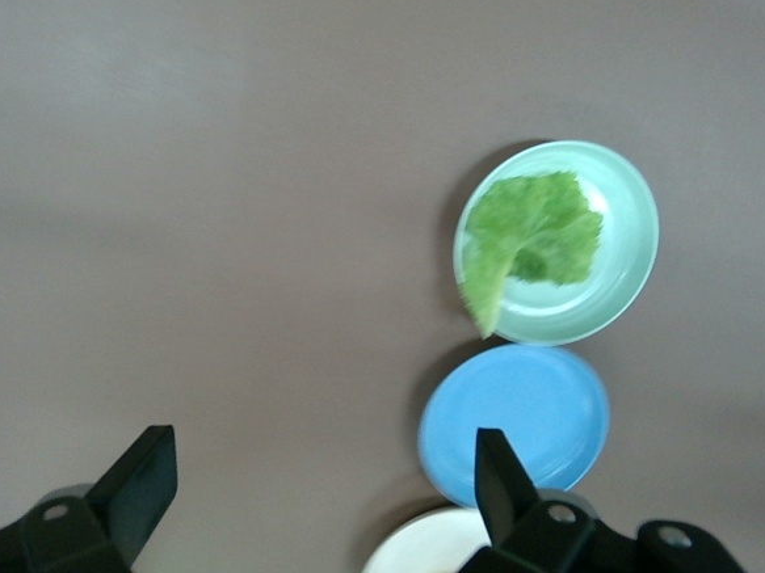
Suppose the crinkled green lettuce gets flicked horizontally so it crosses the whole picture before leaving. Does it go right or left?
A: left
B: right
A

After mirroring the image top-to-bottom, on which side of the gripper, left or right, would the crinkled green lettuce sit?
A: right
B: left
A

